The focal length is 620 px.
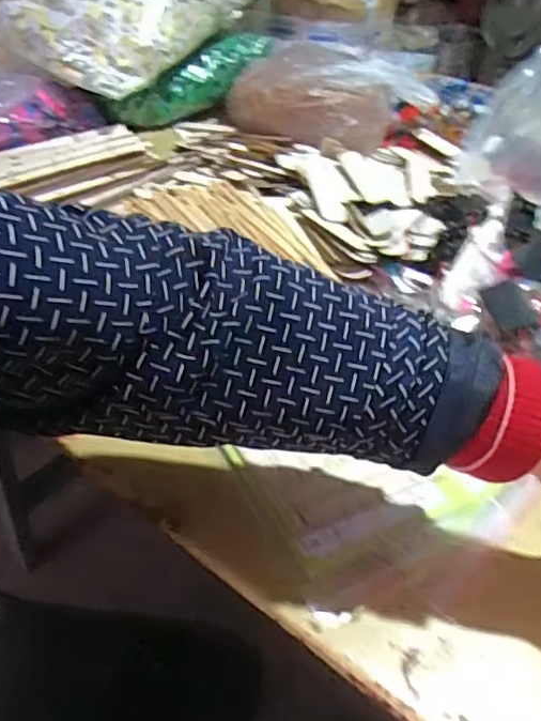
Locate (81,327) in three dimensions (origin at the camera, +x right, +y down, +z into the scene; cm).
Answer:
(-8.4, -1.4, 26.9)

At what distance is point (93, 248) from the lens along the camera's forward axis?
0.893ft

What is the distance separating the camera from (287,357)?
12.39 inches

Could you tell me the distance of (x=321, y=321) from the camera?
1.047ft

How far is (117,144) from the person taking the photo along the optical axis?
79.6cm

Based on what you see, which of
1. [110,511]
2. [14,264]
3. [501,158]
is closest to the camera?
[14,264]

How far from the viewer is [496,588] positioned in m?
0.398

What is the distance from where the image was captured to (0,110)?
2.595 feet

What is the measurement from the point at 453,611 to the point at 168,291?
10.26 inches

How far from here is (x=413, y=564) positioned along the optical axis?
0.403m

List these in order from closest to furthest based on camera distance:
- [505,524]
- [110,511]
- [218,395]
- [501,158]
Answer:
[218,395] < [505,524] < [501,158] < [110,511]

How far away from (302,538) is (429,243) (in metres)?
0.357

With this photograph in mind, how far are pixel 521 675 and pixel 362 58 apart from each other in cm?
86.7

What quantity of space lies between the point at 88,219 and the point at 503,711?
338mm

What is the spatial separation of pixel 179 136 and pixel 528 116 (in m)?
0.496

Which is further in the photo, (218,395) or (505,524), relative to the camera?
(505,524)

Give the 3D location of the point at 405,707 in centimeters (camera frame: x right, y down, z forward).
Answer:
(7.3, 18.7, 34.2)

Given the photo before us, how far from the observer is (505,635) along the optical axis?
0.378 metres

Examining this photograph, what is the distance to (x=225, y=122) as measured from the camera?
0.959m

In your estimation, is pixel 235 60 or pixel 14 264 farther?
pixel 235 60

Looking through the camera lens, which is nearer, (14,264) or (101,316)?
(14,264)

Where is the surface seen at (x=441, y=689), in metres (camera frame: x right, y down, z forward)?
(0.094, 0.181, 0.349)

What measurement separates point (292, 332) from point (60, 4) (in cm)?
76.6
